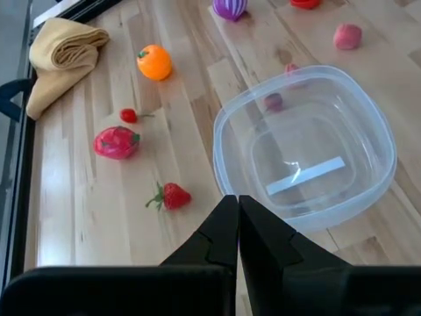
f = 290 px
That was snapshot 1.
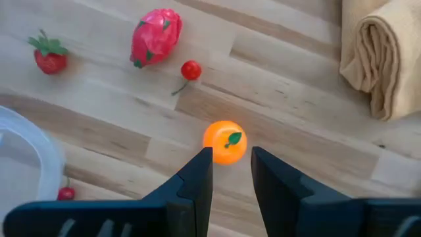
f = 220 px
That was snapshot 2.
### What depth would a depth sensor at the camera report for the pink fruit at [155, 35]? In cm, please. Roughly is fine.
24

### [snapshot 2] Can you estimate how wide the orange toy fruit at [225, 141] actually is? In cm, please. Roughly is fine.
5

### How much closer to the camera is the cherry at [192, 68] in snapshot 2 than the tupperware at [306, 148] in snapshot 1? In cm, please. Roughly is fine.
6

